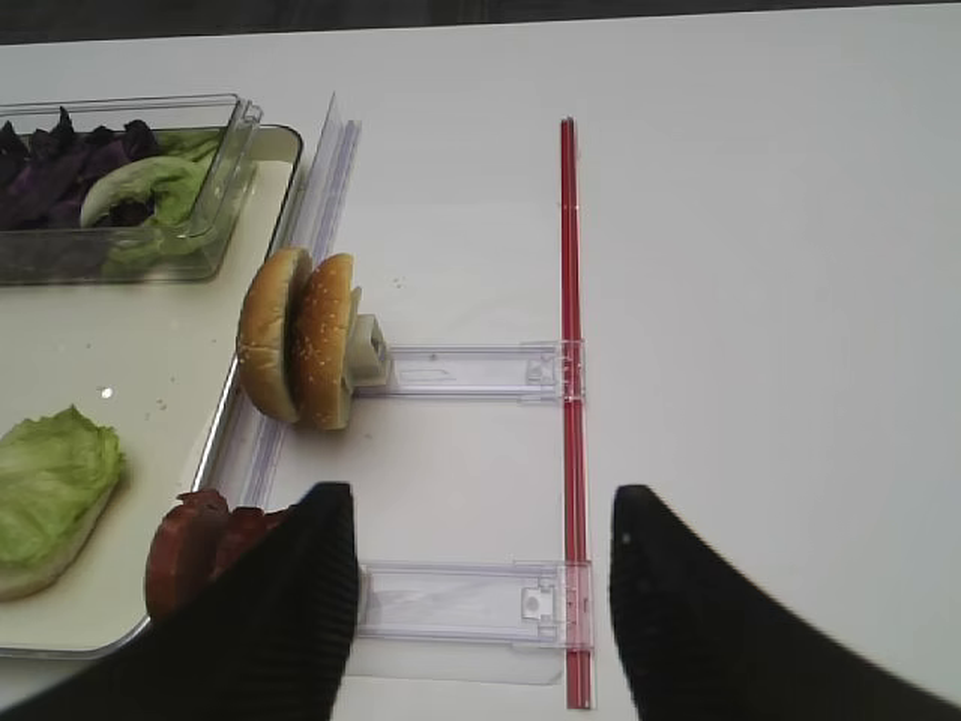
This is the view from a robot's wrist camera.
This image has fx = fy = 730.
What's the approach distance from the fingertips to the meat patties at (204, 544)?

0.153 m

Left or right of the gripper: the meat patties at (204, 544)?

left

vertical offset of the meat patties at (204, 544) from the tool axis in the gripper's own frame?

down by 0.117 m

